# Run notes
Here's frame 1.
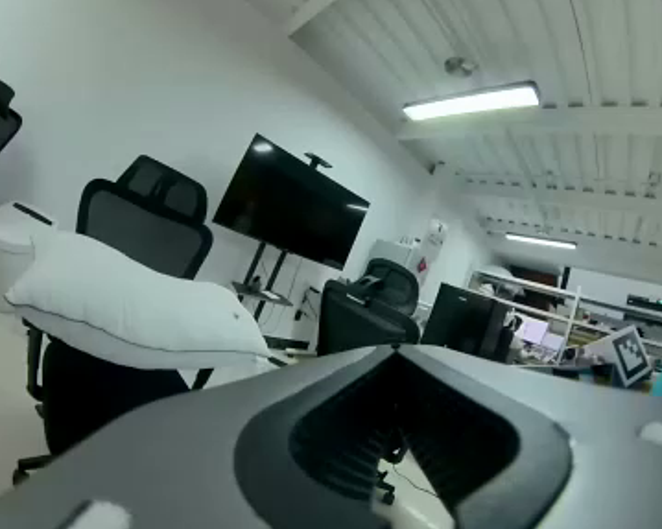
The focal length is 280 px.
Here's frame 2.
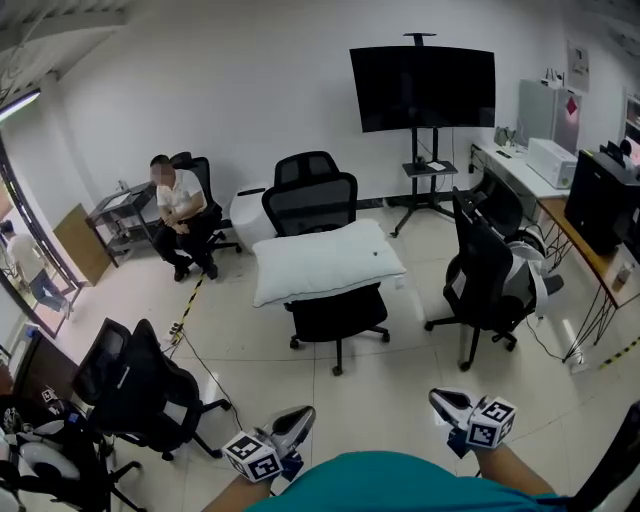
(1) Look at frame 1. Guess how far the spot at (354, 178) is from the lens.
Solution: 289 cm
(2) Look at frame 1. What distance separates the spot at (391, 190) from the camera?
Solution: 323 cm
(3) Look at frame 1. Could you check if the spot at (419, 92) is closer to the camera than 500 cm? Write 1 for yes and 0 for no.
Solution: 1
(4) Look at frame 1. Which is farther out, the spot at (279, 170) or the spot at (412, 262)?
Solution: the spot at (412, 262)
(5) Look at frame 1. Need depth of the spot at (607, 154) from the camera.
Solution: 159 cm
